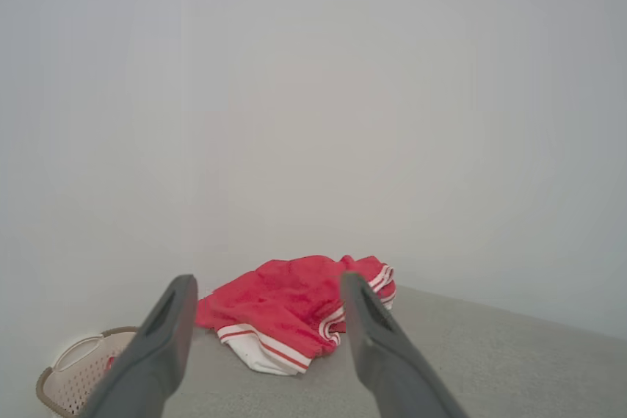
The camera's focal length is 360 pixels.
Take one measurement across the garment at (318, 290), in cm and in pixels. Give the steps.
Physical size ≈ 19.4 cm
Endpoints: (233, 349), (367, 257)
Size in pixels = √((367 − 233)² + (349 − 257)²) = 163 px
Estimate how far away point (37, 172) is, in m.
0.612
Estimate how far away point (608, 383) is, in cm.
33.3
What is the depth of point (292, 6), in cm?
67.5
